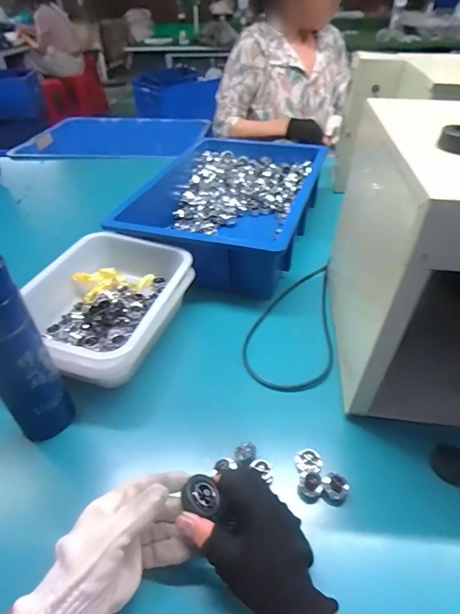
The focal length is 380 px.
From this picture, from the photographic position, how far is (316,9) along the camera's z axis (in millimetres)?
1221

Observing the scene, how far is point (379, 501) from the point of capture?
394mm

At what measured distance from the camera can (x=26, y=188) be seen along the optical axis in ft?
3.703

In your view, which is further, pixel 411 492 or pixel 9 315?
pixel 411 492

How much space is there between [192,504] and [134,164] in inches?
55.86

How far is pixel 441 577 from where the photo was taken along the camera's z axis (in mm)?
350

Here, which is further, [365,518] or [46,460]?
[46,460]

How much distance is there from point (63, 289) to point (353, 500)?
0.482 metres

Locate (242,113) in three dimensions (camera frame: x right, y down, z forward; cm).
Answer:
(4.6, -68.8, 134.8)

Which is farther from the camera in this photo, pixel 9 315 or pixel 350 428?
pixel 350 428

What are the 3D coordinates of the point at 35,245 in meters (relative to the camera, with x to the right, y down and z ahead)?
(-0.699, -0.219, 1.357)

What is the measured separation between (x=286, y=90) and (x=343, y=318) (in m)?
1.065

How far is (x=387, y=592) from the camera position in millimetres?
355

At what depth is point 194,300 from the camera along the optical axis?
620 millimetres

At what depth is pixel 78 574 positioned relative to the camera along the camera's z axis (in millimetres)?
285

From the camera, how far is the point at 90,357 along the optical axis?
44.8 centimetres

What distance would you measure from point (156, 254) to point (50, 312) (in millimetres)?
196

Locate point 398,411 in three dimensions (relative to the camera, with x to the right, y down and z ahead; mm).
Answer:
(201, 125, 452)

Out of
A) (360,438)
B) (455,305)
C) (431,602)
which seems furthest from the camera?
(455,305)

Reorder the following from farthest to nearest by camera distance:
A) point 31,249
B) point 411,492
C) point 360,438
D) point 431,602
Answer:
point 31,249 → point 360,438 → point 411,492 → point 431,602

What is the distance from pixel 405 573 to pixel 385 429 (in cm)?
13.9

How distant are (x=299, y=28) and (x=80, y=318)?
126.0cm

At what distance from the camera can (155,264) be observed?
0.682 m
